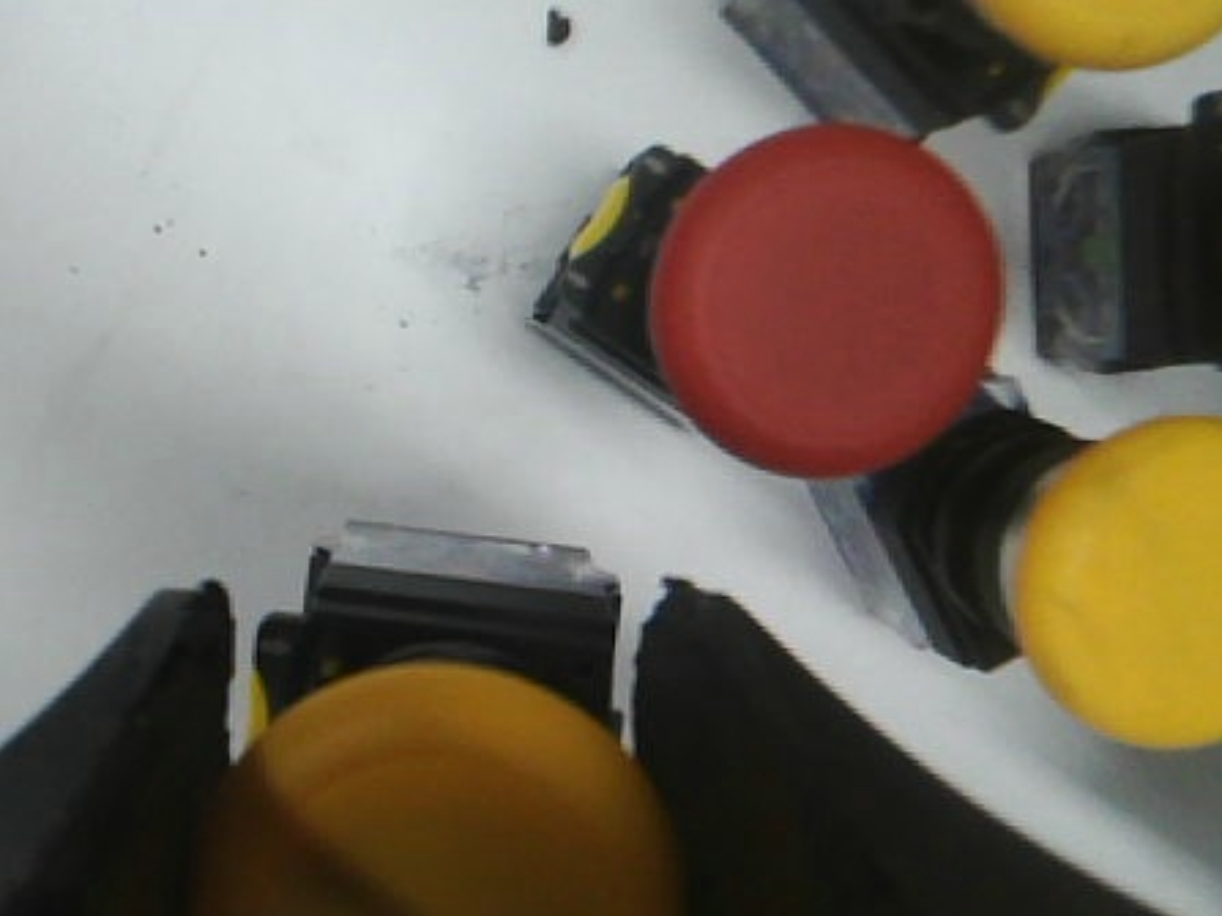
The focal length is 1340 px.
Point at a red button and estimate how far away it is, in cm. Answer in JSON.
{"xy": [821, 296], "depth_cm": 14.3}
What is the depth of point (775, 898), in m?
0.090
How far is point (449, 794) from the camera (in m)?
0.100
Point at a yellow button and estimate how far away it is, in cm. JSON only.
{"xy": [441, 892], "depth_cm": 9.8}
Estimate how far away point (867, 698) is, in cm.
22.7
